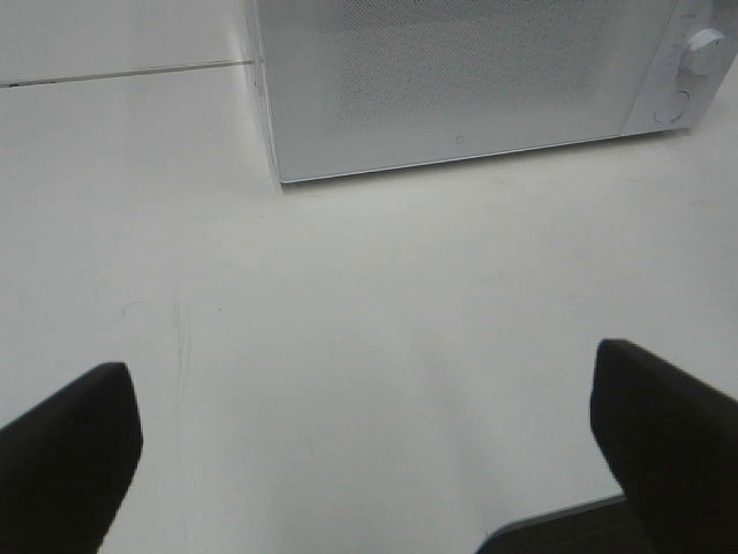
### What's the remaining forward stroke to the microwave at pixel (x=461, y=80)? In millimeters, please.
412 millimeters

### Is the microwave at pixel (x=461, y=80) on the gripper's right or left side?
right

